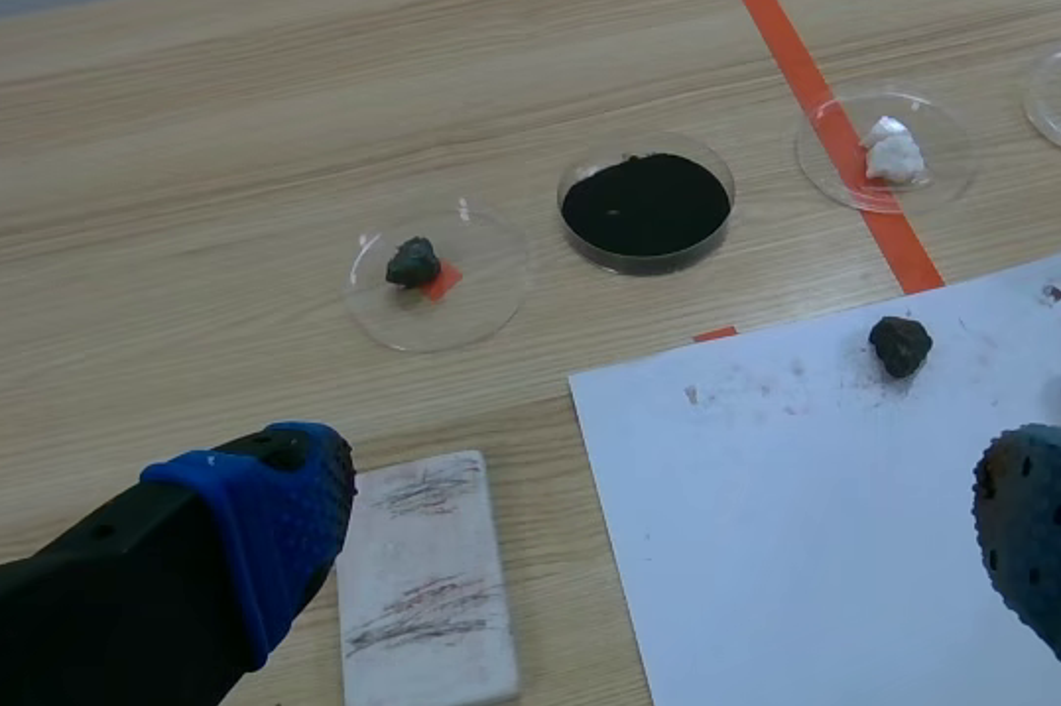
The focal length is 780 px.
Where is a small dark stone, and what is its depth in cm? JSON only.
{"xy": [414, 264], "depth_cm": 36.2}
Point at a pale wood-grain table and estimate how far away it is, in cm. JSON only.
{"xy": [158, 233], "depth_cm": 40.6}
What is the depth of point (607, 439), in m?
0.33
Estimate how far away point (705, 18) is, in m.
0.46
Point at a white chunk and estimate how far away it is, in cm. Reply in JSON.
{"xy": [894, 152], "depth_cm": 38.3}
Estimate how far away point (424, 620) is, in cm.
28.1
